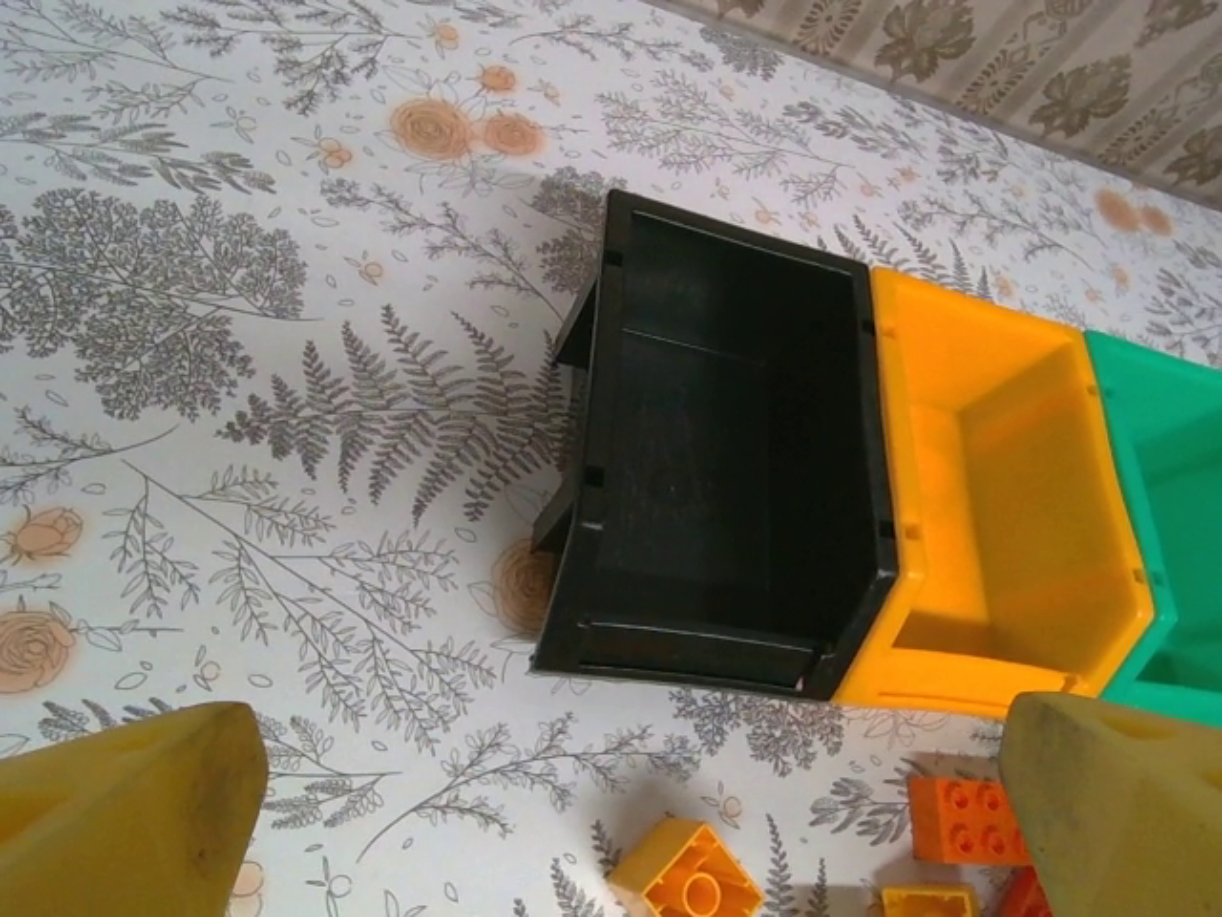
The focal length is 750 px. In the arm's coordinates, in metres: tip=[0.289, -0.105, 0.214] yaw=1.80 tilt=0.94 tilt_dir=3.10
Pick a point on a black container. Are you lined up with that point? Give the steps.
Black container: at (718, 514)
Going straight down, the gripper lands at: (440, 785)
Offset right in the picture ≈ 0.114 m
Offset up in the picture ≈ 0.113 m
Picture right, in the arm's axes = (cos(yaw), sin(yaw)) = (cos(1.80), sin(1.80)) = (-0.227, 0.974)
Picture up, in the arm's axes = (-sin(yaw), cos(yaw)) = (-0.974, -0.227)
Move = offset right × picture right + offset up × picture up = 0.114 × (-0.227, 0.974) + 0.113 × (-0.974, -0.227) = (-0.136, 0.085) m
New position = tip + move = (0.289, -0.105) + (-0.136, 0.085) = (0.153, -0.020) m
Distance to move = √((-0.136)² + 0.085²) = 0.160 m
Lined up (within 0.02 m)? 0.160 ≥ 0.02, so no
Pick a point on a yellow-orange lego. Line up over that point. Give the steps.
Yellow-orange lego: at (680, 874)
Going straight down, the gripper lands at: (440, 785)
Offset right in the picture ≈ 0.076 m
Offset up in the picture ≈ -0.028 m
Picture right, in the arm's axes = (cos(yaw), sin(yaw)) = (cos(1.80), sin(1.80)) = (-0.227, 0.974)
Picture up, in the arm's axes = (-sin(yaw), cos(yaw)) = (-0.974, -0.227)
Move = offset right × picture right + offset up × picture up = 0.076 × (-0.227, 0.974) + (-0.028) × (-0.974, -0.227) = (0.010, 0.080) m
New position = tip + move = (0.289, -0.105) + (0.010, 0.080) = (0.299, -0.025) m
Distance to move = √(0.010² + 0.080²) = 0.081 m
Already lined up (within 0.02 m)? 0.081 ≥ 0.02, so no
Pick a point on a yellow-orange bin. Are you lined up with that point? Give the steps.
Yellow-orange bin: at (1020, 593)
Going straight down, the gripper lands at: (440, 785)
Offset right in the picture ≈ 0.258 m
Offset up in the picture ≈ 0.082 m
Picture right, in the arm's axes = (cos(yaw), sin(yaw)) = (cos(1.80), sin(1.80)) = (-0.227, 0.974)
Picture up, in the arm's axes = (-sin(yaw), cos(yaw)) = (-0.974, -0.227)
Move = offset right × picture right + offset up × picture up = 0.258 × (-0.227, 0.974) + 0.082 × (-0.974, -0.227) = (-0.138, 0.233) m
New position = tip + move = (0.289, -0.105) + (-0.138, 0.233) = (0.151, 0.128) m
Distance to move = √((-0.138)² + 0.233²) = 0.271 m
Lined up (within 0.02 m)? 0.271 ≥ 0.02, so no
